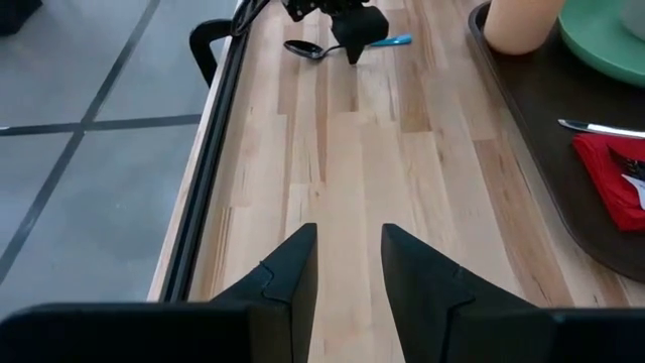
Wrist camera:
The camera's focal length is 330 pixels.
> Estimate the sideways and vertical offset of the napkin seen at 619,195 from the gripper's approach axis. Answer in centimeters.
Move 27.4 centimeters to the right and 6.1 centimeters down.
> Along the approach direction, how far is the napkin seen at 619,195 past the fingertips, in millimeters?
Something like 195 millimeters.
